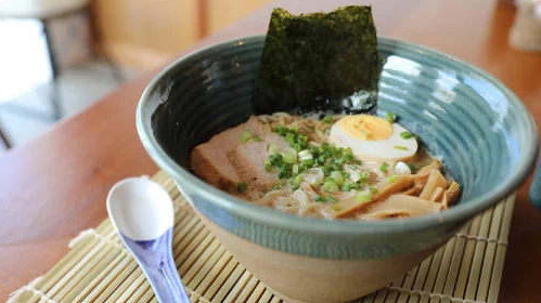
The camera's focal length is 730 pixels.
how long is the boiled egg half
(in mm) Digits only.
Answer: 56
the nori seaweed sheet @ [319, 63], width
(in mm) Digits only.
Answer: 68
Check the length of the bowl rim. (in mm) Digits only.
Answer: 176
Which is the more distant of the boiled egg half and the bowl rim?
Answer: boiled egg half
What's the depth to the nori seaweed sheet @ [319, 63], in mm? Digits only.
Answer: 490
